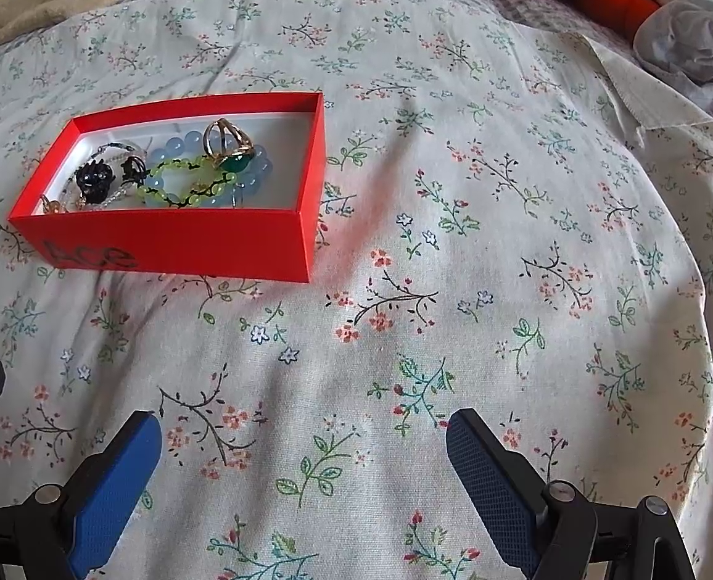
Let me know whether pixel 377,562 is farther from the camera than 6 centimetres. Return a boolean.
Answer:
True
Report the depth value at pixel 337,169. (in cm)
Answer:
Pixel 337,169 sits about 24.2 centimetres away.
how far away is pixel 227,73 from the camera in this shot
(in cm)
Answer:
Around 29.5 centimetres.
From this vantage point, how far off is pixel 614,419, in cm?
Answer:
17.2 centimetres, roughly.
